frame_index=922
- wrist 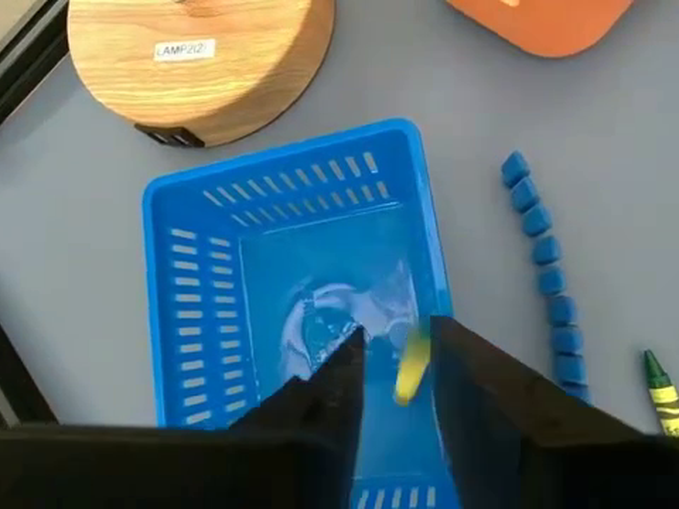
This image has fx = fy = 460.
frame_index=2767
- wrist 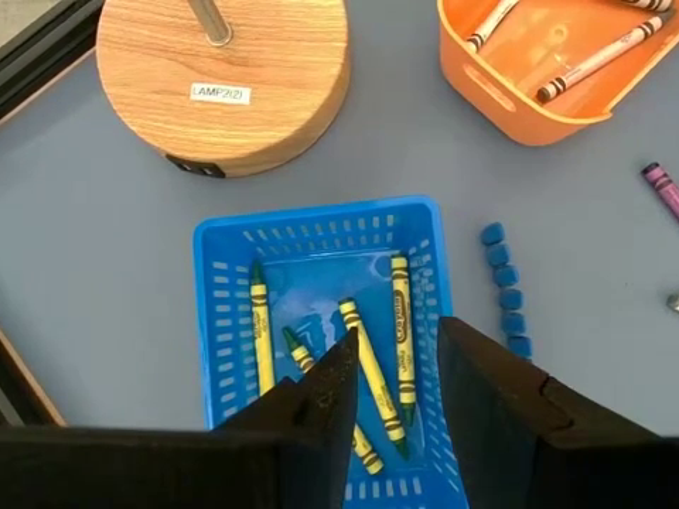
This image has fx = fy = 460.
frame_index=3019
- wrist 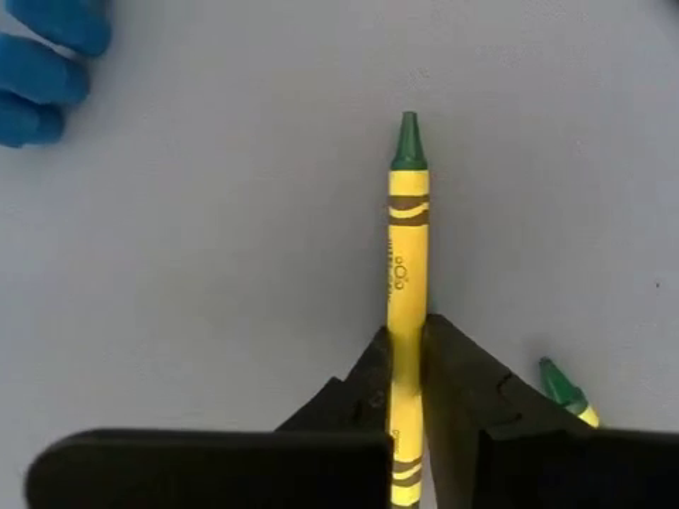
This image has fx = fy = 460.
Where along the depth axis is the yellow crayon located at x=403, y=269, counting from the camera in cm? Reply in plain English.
9.4 centimetres.
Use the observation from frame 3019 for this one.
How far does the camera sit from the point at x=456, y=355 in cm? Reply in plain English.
Close to 8.1 centimetres.
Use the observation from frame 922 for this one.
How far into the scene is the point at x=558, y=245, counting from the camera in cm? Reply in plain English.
Estimated at 18.4 centimetres.
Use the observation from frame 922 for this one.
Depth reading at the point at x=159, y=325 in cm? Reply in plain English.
Around 17.4 centimetres.
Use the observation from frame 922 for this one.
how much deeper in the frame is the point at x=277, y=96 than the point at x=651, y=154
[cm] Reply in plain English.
About 3.3 centimetres further away.
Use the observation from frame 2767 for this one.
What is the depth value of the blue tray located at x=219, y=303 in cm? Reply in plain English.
Close to 22.0 centimetres.
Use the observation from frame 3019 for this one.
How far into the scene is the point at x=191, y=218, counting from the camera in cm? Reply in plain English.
10.3 centimetres, roughly.
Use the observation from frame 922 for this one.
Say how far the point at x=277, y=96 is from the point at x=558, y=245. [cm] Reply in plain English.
About 14.6 centimetres apart.
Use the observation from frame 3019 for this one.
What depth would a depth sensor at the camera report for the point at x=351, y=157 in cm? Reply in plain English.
Close to 9.8 centimetres.
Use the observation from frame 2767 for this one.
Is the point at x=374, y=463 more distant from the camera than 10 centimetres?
Yes.
